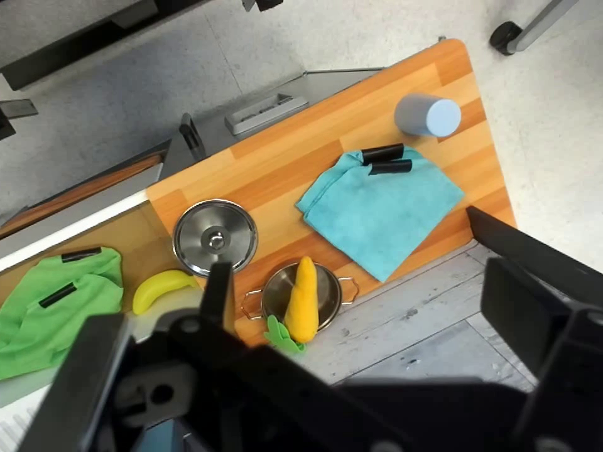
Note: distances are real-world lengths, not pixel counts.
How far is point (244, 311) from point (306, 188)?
179 mm

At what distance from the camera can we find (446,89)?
1.867 feet

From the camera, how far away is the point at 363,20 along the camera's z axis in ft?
3.616

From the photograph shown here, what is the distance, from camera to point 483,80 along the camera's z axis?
4.041 feet

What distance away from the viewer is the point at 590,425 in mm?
75

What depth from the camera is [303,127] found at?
544 millimetres

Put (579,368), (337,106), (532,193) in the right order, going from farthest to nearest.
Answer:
(532,193), (337,106), (579,368)

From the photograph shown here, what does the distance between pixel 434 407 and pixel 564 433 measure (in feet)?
0.074

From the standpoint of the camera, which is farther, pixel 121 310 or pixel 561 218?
pixel 561 218

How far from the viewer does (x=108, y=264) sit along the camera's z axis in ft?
1.989

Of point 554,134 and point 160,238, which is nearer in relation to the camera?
point 160,238

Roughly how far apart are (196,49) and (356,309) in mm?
737

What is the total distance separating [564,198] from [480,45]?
0.553 meters

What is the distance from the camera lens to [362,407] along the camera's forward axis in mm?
78

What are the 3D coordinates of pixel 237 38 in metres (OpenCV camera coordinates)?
(-0.147, -0.429, 1.050)

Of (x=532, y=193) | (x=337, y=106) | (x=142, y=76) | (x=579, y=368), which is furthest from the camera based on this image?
(x=532, y=193)

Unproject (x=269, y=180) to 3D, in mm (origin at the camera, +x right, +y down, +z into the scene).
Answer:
(-39, -55, 552)

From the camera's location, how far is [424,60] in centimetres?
55.5

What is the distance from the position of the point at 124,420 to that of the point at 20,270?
0.593 meters

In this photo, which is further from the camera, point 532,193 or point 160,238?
point 532,193

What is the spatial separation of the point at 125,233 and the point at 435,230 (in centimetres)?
41.5

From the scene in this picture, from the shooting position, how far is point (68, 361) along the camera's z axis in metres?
0.097

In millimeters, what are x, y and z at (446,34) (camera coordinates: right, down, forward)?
(361, -477, 1168)
